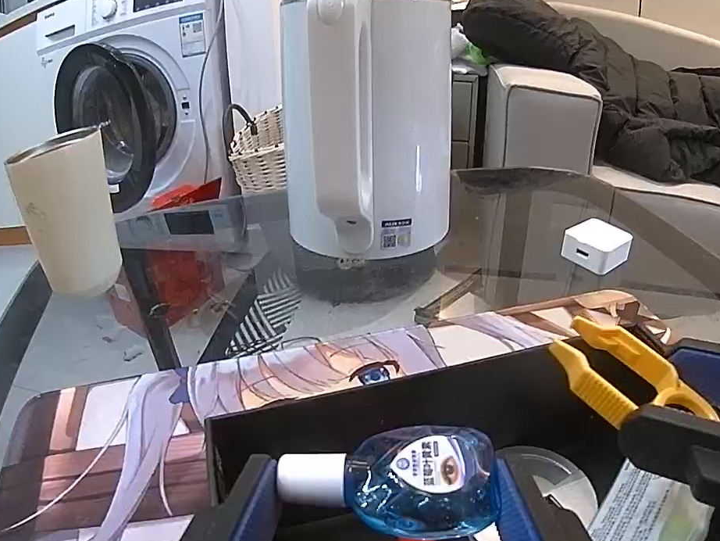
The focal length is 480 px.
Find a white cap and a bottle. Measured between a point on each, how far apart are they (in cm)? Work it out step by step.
White cap: pixel (310, 478), depth ≈ 11.4 cm
Bottle: pixel (414, 482), depth ≈ 11.0 cm
Difference in the image plane ≈ 2.5 cm
Depth difference = 11.4 - 11.0 = 0.4 cm
Straight-line distance = √(difference in the image plane² + depth difference²) = √(2.5² + 0.4²) = 2.5 cm
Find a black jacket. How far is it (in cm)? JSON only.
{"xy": [709, 126], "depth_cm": 82.5}
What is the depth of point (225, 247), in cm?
39.8
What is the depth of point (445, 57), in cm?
32.6
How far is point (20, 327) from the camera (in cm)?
30.8
